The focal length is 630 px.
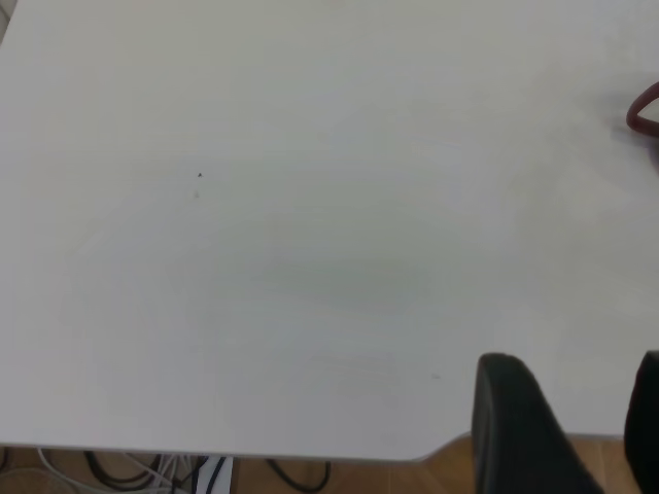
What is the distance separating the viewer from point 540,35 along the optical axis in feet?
2.056

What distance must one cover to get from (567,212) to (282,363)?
0.272 meters

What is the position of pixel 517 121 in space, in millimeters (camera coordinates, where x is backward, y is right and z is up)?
(-581, 165, 122)

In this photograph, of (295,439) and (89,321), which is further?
(89,321)

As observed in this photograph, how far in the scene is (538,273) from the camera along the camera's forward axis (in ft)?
1.684

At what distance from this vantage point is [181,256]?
1.712ft

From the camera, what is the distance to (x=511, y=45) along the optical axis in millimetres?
621

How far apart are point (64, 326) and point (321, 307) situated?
0.201m

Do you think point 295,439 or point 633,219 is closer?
point 295,439

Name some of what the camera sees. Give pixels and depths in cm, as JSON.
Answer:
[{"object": "red cup", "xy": [644, 112], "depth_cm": 58.3}]

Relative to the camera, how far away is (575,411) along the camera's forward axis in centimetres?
46.2

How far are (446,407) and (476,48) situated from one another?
0.354 meters

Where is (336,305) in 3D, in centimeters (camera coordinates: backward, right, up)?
(-50.2, 0.0, -4.0)

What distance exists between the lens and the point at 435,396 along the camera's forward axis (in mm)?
469

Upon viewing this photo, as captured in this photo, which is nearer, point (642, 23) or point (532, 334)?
point (532, 334)

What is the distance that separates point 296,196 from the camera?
0.547 meters

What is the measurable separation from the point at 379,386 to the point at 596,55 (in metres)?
0.392

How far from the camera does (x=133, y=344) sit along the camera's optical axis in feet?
1.603
